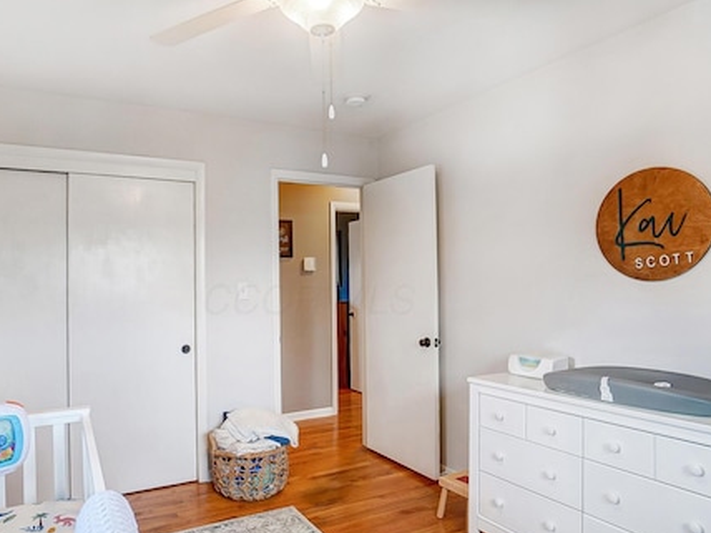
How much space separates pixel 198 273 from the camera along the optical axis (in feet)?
10.1

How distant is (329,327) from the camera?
4741 mm

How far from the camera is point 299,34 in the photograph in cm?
222

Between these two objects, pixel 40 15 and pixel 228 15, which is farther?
pixel 40 15

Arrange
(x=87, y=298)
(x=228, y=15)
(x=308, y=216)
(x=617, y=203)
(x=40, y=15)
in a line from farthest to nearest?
(x=308, y=216), (x=87, y=298), (x=617, y=203), (x=40, y=15), (x=228, y=15)

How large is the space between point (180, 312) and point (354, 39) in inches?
73.6

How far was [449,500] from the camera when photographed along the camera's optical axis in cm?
281

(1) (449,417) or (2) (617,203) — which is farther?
(1) (449,417)

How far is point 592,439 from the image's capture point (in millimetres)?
1943

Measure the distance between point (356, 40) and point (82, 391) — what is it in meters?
2.38

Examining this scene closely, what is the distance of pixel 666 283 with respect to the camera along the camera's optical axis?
214cm

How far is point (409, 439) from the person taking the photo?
3245 mm

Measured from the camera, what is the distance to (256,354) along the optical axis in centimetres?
328

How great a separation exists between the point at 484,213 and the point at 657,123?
0.94 metres

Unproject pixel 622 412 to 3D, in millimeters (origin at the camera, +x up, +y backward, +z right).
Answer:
(-534, -1852, 953)

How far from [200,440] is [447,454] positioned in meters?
1.58

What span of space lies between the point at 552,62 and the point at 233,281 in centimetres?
218

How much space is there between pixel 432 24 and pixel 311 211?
2.69 meters

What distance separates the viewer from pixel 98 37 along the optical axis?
7.01 ft

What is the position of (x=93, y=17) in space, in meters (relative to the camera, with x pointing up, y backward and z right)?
(1.01, -1.98, -1.07)

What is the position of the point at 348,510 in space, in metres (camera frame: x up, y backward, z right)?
(-1.35, -2.64, -0.05)

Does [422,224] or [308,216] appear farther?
[308,216]

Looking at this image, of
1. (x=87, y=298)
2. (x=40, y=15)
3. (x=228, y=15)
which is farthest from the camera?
(x=87, y=298)
